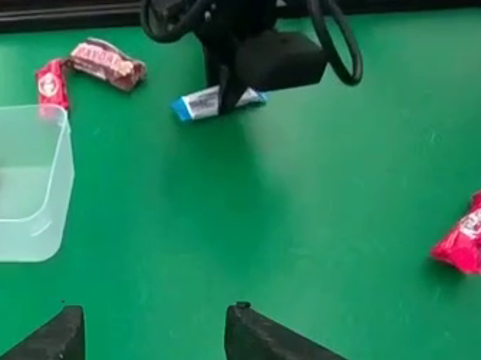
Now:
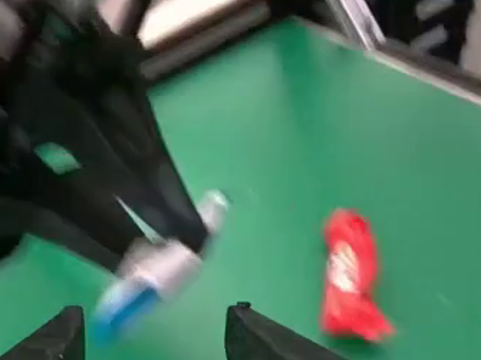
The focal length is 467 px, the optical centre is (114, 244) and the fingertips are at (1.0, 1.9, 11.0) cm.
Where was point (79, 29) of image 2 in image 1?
out of view
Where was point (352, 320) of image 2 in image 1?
[457, 255]
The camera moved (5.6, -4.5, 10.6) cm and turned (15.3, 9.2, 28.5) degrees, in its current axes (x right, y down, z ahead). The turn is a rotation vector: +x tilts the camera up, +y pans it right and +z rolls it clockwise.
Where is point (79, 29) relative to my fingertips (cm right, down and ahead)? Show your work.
Same point in image 1: out of view, so can't triangulate
Depth by eye ≈ 14.4 cm
Right of the camera = (x - centre x) * depth / focal length = (79 - 114) * 14.4 / 467 = -1.1 cm
Down from the camera = (y - centre y) * depth / focal length = (29 - 244) * 14.4 / 467 = -6.6 cm
Offset = (right, down, depth) - fingertips = (-1.1, -6.6, 14.4) - (1.0, 1.9, 11.0) = (-2.1, -8.5, 3.4) cm
Is that point where the fingertips would close? no
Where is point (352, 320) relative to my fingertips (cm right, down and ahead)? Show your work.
Same point in image 1: (457, 255)
Lens distortion: small
Corrected for the turn = (457, 255) rotated by (-15.3, -9.2, -28.5) degrees = (351, 236)
Shift in y = 236 - 320 = -84 px
Pixels from centre = 236 - 244 = -8 px
Depth = (focal length * move down - pixels from centre * move ahead) / shift = (467 * (-4.5) - (-8) * 10.6) / (-84) = (-2101.5 - (-84.8)) / (-84) = -2016.7 / (-84) = 24.0 cm
Right of the camera = (x - centre x) * depth / focal length = (352 - 114) * 24.0 / 467 = 12.2 cm
Down from the camera = (y - centre y) * depth / focal length = (320 - 244) * 24.0 / 467 = 3.9 cm
Offset = (right, down, depth) - fingertips = (12.2, 3.9, 24.0) - (1.0, 1.9, 11.0) = (11.2, 2.0, 13.0) cm
Is that point where the fingertips would close? no
